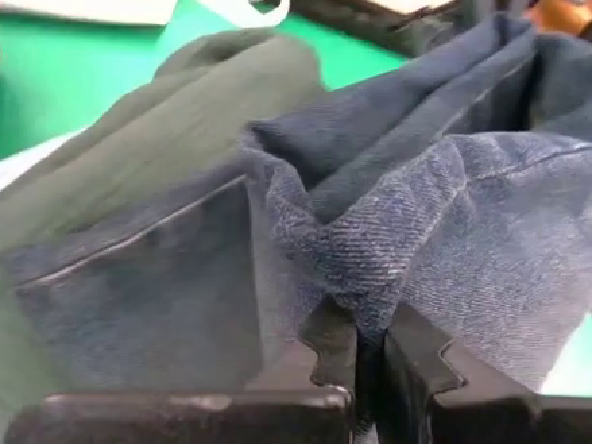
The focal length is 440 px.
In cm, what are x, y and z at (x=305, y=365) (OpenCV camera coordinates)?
(0.1, 2.1, 6.5)

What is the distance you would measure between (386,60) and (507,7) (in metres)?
0.274

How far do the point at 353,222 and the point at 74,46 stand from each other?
397 mm

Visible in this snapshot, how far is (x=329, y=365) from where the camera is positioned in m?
0.065

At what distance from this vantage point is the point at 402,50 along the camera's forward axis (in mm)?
535

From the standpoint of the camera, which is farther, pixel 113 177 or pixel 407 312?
pixel 113 177

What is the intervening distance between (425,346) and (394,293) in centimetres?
1.8

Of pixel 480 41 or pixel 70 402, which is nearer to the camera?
pixel 70 402

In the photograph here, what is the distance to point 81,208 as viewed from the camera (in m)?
0.199

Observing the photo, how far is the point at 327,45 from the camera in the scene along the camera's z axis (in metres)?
0.507

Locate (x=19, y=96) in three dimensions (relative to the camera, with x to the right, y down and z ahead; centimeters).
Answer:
(-21.7, -9.8, 34.6)

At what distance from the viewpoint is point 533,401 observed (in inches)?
1.35

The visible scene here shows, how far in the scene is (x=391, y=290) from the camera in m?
0.087

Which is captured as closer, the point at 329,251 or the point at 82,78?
the point at 329,251

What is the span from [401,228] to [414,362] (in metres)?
0.036

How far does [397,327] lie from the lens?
78 millimetres

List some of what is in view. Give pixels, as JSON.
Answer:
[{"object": "dark green garment", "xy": [161, 131]}]

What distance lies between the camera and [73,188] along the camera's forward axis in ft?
0.658
